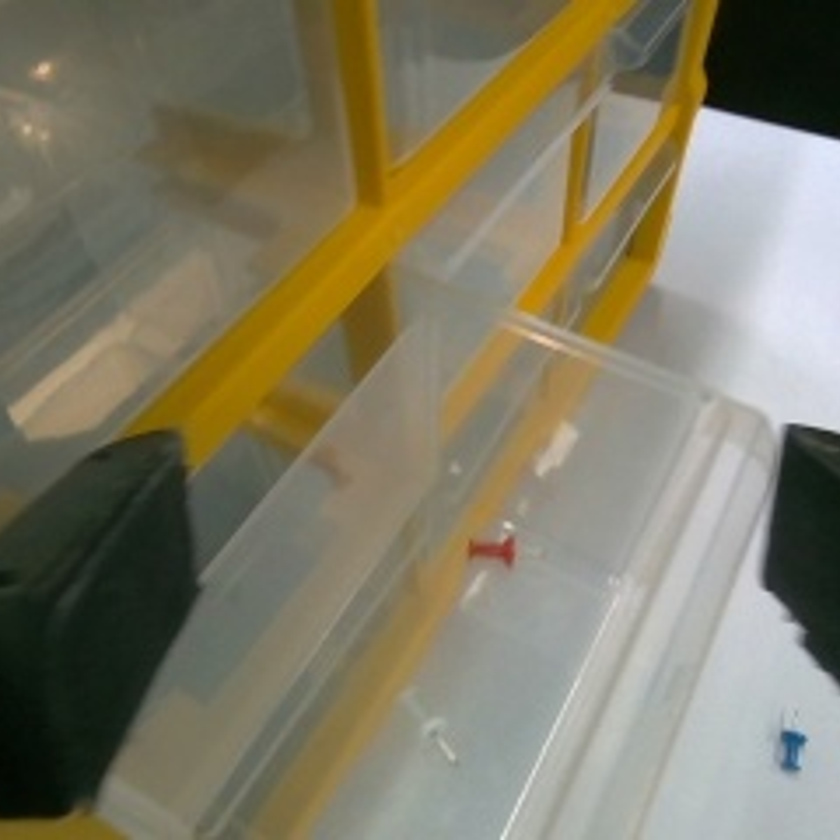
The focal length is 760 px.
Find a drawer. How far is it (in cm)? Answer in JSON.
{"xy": [414, 691], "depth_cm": 30.7}
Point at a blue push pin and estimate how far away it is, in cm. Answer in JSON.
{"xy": [789, 761], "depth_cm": 28.6}
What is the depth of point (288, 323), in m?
0.144
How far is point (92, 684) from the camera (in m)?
0.070
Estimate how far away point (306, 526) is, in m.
0.158
